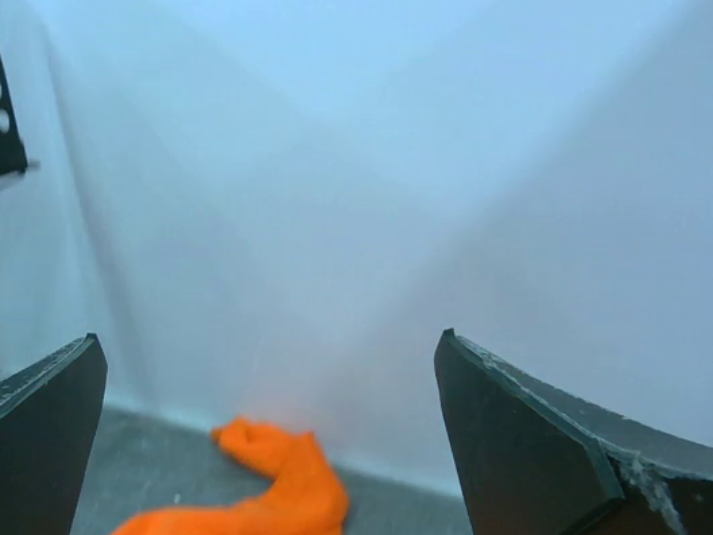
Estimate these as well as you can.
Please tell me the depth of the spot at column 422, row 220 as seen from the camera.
76.8 centimetres
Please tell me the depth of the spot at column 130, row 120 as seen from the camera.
82.4 centimetres
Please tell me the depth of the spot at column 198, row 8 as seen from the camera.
75.0 centimetres
